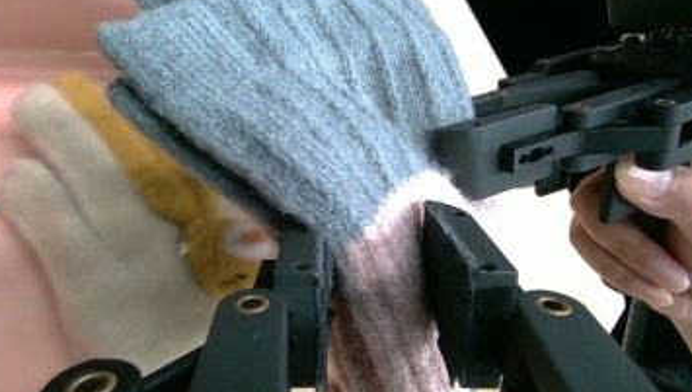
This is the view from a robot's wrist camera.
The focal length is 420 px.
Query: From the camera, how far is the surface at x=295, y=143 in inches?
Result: 3.4 inches
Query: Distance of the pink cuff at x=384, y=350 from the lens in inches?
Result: 3.4 inches
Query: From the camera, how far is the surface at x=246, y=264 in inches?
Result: 7.0 inches
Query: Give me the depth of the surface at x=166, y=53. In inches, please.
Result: 3.3 inches
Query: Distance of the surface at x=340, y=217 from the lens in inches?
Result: 3.3 inches
